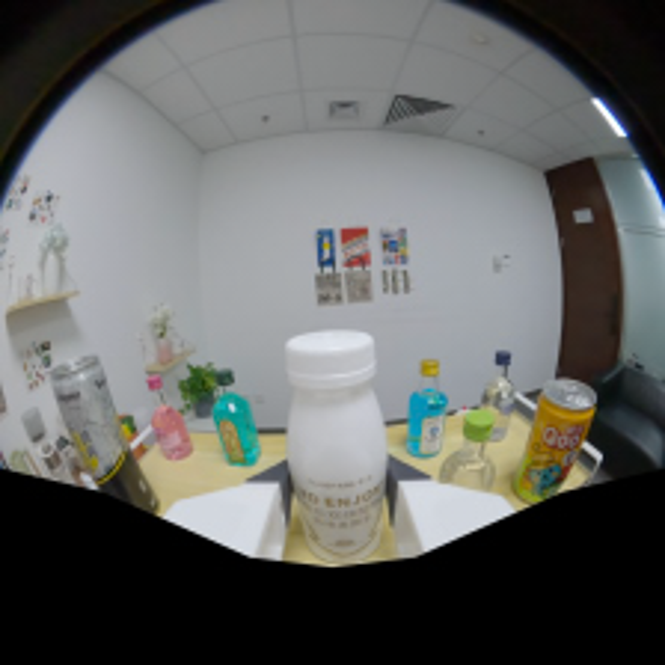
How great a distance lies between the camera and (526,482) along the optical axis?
132 millimetres

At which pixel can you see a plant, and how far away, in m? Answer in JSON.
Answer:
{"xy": [200, 387], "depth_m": 1.276}

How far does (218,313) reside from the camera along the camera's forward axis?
6.316 ft

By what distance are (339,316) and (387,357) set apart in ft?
1.659

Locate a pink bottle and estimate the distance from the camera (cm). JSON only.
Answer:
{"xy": [167, 431], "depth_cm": 22.5}

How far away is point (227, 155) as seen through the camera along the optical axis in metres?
1.670

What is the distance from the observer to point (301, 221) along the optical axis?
181.4 centimetres

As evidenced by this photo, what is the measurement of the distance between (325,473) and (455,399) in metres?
2.380

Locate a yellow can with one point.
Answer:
(553, 440)

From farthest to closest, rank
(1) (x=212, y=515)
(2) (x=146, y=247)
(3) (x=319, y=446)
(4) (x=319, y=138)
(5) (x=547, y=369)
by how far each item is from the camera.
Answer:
1. (5) (x=547, y=369)
2. (4) (x=319, y=138)
3. (2) (x=146, y=247)
4. (3) (x=319, y=446)
5. (1) (x=212, y=515)

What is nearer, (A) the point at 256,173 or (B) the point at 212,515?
(B) the point at 212,515

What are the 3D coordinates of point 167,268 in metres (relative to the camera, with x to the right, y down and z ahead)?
(-1.063, -0.424, 1.391)

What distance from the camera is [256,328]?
1960mm

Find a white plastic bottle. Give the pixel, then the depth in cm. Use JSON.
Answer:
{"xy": [331, 431], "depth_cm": 10.2}

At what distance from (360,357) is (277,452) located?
212 millimetres

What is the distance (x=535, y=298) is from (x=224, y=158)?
316.8cm

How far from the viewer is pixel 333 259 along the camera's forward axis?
73.90 inches

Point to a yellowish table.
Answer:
(283, 446)

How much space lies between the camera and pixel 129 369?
3.257ft

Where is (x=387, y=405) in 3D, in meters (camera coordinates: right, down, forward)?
(0.464, 0.603, 2.115)

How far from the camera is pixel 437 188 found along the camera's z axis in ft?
5.813

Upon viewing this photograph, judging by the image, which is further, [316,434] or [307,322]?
[307,322]

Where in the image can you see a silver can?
(87,417)
